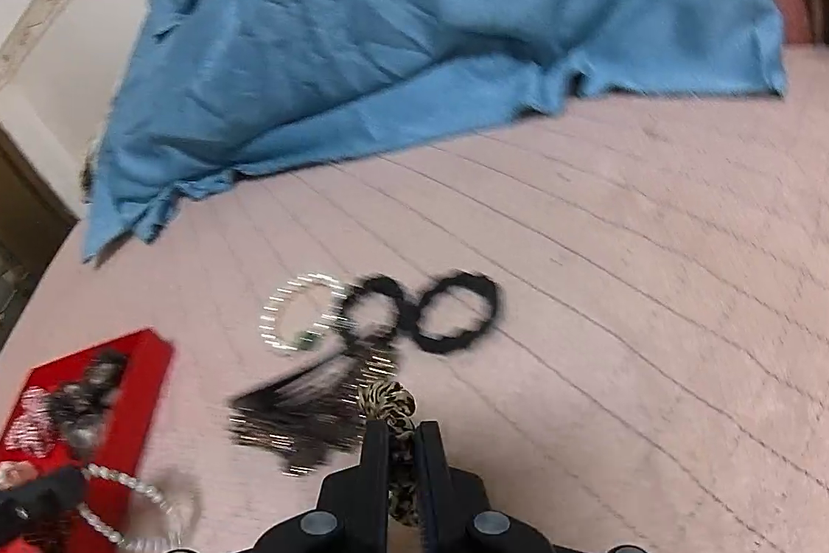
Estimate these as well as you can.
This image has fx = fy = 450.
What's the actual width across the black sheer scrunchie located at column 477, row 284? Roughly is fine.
Approx. 0.06 metres
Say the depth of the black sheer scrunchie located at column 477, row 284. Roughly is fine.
Approx. 0.26 metres
